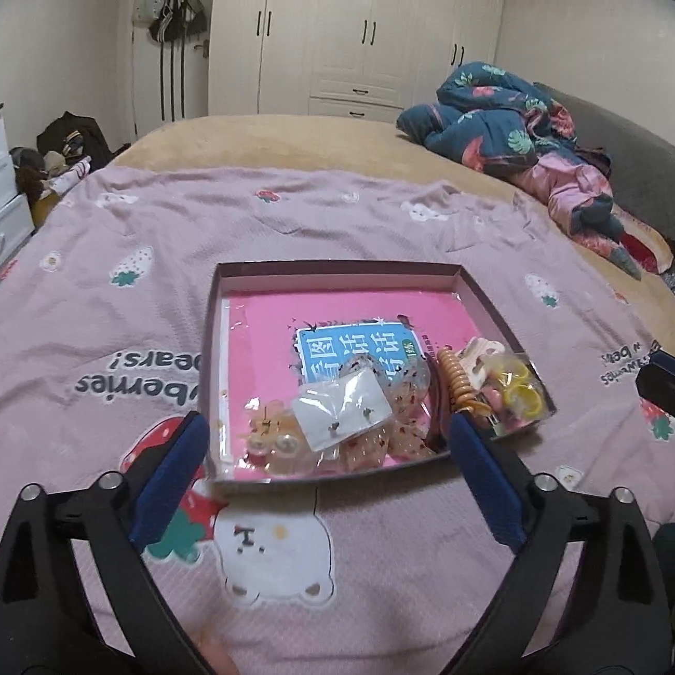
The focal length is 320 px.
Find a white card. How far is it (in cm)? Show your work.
Pixel: (343, 410)
Opposite edges: (299, 425), (381, 388)
Apparent size = √((381 - 299)² + (425 - 388)²) = 90 px
Actual size ≈ 6.4 cm
Depth = focal length · actual size / apparent size = 320 · 6.4 / 90 = 22.8 cm
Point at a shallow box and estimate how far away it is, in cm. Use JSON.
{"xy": [343, 270], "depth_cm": 35.9}
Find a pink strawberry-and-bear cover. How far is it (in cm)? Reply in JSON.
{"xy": [120, 322], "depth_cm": 28.0}
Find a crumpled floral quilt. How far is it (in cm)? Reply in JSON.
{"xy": [499, 120], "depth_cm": 88.2}
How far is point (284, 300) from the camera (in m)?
0.34
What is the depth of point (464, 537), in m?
0.19
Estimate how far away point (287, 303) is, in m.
0.34
